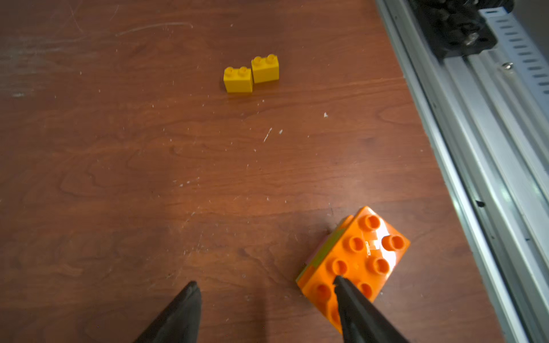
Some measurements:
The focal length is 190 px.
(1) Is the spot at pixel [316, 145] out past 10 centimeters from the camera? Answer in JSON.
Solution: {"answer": true}
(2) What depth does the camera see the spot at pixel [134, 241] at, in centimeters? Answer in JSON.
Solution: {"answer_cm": 19.0}
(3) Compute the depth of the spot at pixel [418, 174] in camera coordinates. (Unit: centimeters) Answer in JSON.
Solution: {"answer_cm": 19.6}
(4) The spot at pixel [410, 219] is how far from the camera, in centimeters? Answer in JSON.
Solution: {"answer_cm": 18.3}
